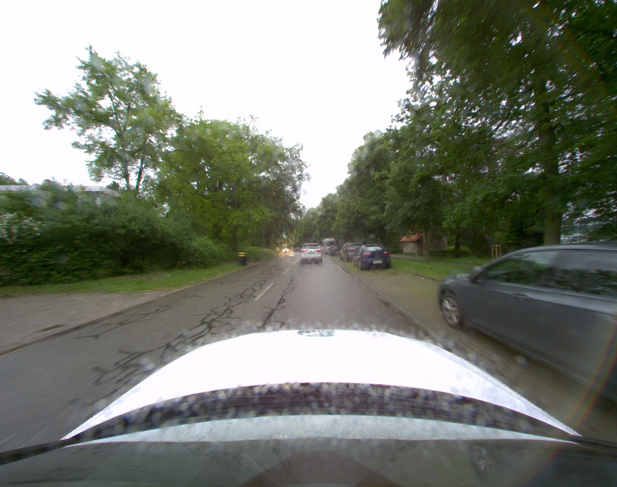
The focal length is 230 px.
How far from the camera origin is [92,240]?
30.4 feet

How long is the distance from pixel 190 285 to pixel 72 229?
15.1ft

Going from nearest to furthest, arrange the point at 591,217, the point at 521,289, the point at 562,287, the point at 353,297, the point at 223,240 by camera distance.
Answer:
the point at 562,287 < the point at 521,289 < the point at 353,297 < the point at 591,217 < the point at 223,240

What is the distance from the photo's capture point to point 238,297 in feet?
22.6

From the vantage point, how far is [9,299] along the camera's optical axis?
677 cm

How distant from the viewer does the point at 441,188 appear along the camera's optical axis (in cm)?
1799

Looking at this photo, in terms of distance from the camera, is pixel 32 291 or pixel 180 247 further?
pixel 180 247

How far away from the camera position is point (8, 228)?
25.5 ft

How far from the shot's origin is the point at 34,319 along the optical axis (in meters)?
5.23

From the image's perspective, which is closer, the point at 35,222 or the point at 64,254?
the point at 35,222

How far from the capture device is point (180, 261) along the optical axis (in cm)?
1615

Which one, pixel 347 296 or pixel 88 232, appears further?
pixel 88 232

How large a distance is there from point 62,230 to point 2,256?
1.94 meters

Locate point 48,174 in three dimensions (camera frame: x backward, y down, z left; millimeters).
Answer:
(-9180, -2644, 10507)

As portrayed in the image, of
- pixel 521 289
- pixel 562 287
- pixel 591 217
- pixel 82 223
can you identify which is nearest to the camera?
pixel 562 287

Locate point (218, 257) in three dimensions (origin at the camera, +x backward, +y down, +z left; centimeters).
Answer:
(-1769, 115, 721)

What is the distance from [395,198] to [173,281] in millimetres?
17374

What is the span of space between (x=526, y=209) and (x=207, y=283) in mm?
18377

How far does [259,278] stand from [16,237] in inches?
328

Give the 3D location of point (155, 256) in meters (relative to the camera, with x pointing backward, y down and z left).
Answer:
(-12.55, 0.79, 8.58)

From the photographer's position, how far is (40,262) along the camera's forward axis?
27.5 feet

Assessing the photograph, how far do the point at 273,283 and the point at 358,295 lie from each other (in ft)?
11.5

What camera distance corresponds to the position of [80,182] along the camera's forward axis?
31.9 feet
